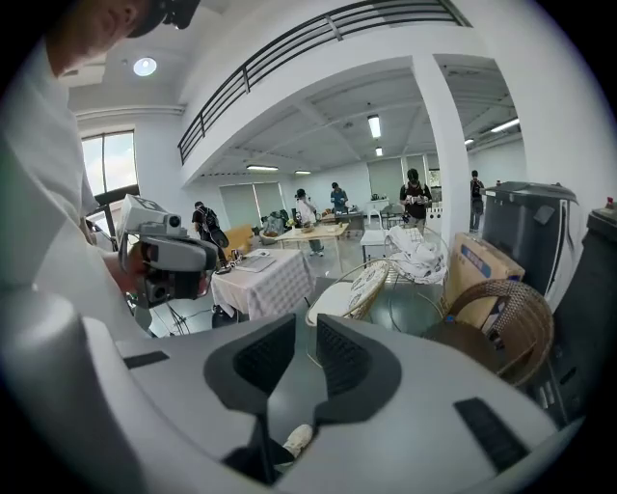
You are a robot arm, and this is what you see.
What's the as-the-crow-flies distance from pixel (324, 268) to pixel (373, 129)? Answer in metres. Looks like 2.998 m.
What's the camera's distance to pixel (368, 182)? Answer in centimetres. I'd estimate 543.9 cm.
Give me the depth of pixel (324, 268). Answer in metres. It's 2.884 m away.
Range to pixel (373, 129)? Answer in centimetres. It's 229.8 cm away.
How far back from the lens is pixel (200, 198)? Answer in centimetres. Depth: 378.5 cm.
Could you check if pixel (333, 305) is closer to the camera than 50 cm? No
